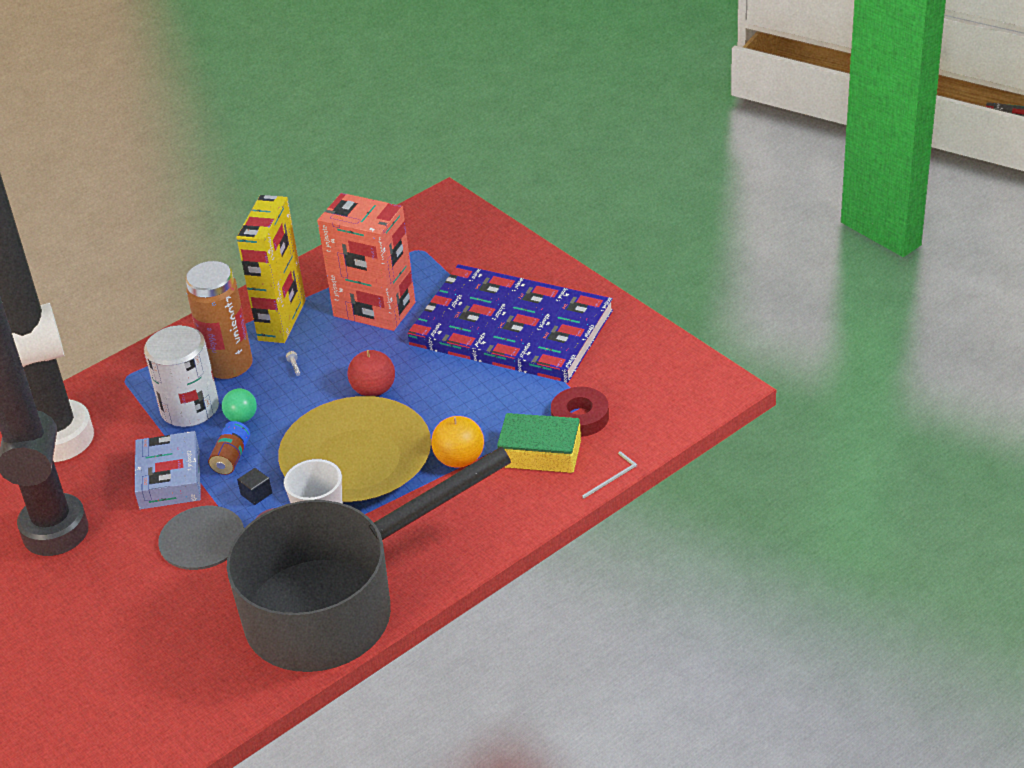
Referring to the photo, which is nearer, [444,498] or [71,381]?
[444,498]

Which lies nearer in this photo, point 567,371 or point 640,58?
point 567,371

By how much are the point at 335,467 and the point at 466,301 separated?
0.410 m

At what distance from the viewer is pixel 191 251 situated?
369.1cm

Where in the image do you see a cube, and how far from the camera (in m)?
[254, 486], 2.159 m

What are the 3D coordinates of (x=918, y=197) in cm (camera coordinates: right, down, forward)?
(76.5, -35.1, 344.4)

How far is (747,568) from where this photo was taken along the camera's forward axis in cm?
294.2

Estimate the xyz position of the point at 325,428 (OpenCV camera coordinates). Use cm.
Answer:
(-23.0, 5.5, 225.4)

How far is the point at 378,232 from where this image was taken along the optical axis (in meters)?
2.299

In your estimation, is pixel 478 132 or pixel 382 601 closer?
pixel 382 601

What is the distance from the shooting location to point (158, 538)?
2.144 m

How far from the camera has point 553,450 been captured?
2158 mm

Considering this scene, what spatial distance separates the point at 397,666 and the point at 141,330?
101.4cm

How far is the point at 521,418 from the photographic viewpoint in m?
2.202

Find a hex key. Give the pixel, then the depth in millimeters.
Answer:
(614, 477), 2163 millimeters

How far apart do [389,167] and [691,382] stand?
1.716 meters

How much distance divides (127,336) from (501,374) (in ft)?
4.536

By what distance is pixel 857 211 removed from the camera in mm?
3555

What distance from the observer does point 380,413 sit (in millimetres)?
2261
